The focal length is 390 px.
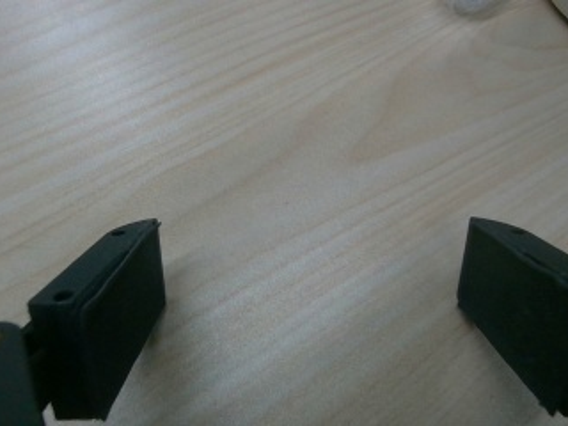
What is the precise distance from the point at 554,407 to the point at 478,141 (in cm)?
9.2

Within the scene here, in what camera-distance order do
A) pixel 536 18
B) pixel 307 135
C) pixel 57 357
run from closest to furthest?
1. pixel 57 357
2. pixel 307 135
3. pixel 536 18

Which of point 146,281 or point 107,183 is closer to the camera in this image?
point 146,281

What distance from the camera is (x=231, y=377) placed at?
96 mm

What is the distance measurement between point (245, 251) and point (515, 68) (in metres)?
0.129

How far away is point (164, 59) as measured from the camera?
149mm

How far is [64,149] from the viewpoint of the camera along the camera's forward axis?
0.128 metres

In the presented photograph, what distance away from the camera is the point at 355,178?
0.411 feet

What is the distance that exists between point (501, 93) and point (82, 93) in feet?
0.511

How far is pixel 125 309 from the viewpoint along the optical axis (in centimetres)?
7.2

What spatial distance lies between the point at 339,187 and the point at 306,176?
0.037 feet

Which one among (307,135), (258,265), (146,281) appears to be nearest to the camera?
(146,281)

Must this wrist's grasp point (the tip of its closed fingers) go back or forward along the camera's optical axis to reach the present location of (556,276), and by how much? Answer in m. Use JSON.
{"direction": "back", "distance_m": 0.048}

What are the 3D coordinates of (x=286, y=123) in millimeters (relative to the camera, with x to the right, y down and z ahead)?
(1, -31, 135)

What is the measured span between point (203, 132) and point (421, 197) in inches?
2.99

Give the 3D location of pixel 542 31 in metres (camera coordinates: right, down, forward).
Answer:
(0.109, -0.077, 0.162)

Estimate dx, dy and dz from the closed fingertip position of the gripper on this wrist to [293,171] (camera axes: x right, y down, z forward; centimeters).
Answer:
(-0.6, -2.1, 1.3)

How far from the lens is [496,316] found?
0.263 ft

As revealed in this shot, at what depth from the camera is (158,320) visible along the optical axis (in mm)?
103

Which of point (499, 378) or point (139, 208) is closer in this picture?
point (499, 378)

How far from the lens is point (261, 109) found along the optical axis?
5.45 inches

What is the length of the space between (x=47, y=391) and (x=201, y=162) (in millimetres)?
80

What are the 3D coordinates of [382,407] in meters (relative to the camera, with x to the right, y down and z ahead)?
(0.024, 0.048, 0.094)

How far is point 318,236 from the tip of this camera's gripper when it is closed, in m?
0.002

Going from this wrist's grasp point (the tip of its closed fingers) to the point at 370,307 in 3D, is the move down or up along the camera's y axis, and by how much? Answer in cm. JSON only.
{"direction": "down", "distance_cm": 1.8}

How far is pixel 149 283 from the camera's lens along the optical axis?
0.270 feet

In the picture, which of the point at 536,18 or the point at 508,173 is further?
the point at 536,18
